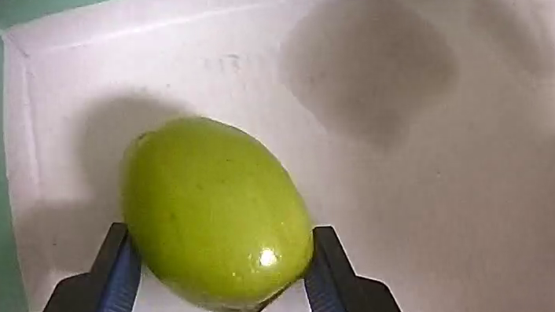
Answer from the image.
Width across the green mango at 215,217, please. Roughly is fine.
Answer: I'd say 46 mm.
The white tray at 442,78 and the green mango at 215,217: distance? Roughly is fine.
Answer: Roughly 93 mm.
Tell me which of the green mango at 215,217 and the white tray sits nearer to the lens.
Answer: The green mango.
